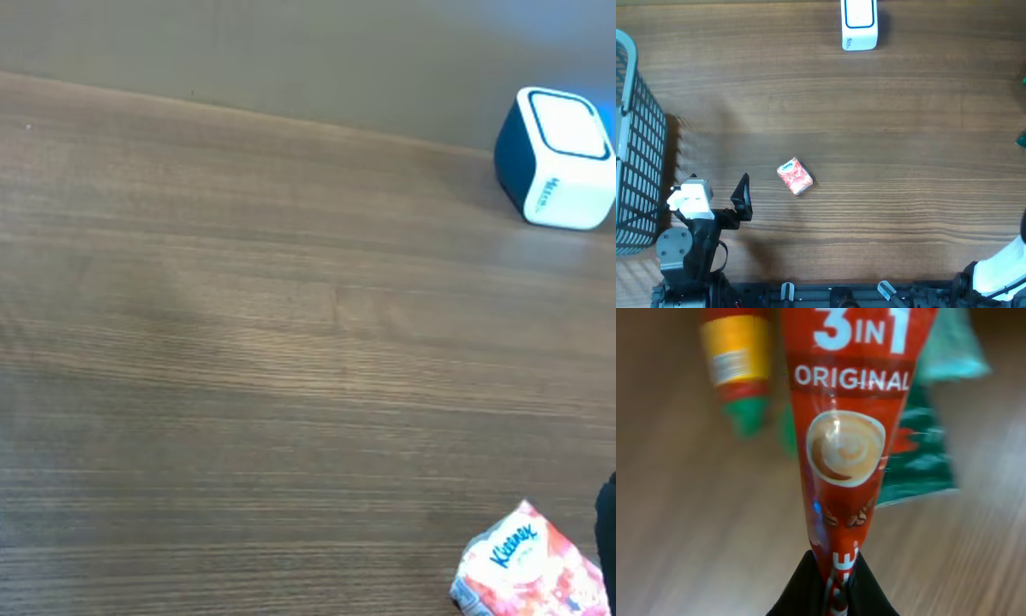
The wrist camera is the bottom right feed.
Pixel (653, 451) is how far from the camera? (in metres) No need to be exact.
0.39 meters
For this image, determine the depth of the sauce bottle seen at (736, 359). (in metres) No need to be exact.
0.34 meters
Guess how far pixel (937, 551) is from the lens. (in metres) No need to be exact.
0.35 meters
